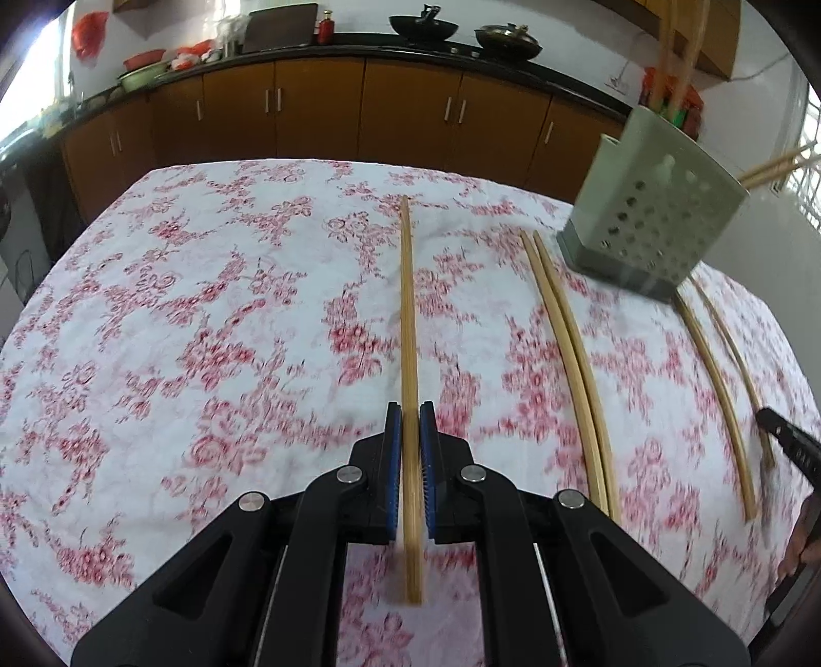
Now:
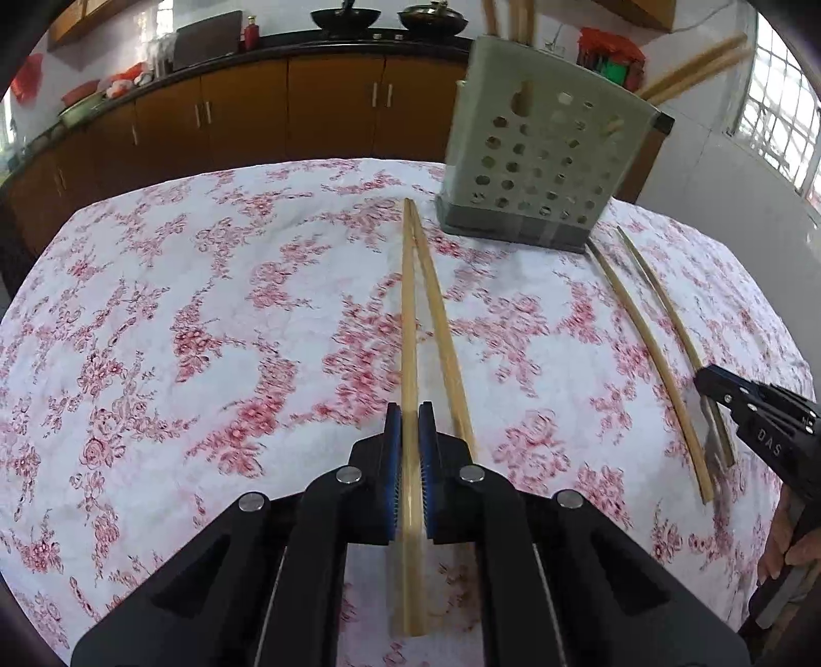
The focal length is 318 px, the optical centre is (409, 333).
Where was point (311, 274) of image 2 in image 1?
[471, 290]
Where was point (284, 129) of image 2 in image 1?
[355, 129]
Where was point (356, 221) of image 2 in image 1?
[498, 245]
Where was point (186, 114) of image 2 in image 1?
[255, 98]
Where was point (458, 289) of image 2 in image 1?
[592, 325]
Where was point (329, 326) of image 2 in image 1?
[501, 345]
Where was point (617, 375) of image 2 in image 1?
[696, 414]
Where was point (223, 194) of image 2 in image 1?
[348, 185]
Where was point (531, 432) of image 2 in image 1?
[649, 453]
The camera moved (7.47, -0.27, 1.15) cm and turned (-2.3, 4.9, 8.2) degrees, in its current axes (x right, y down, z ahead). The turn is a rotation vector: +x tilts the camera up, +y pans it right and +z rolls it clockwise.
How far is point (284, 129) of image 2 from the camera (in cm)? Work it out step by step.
Match in image 1: (355, 129)
Lens distortion: too large to triangulate
Estimated depth ~ 102.7 cm
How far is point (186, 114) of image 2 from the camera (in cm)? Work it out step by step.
Match in image 1: (255, 98)
Lens distortion: too large to triangulate
Estimated depth ~ 83.2 cm
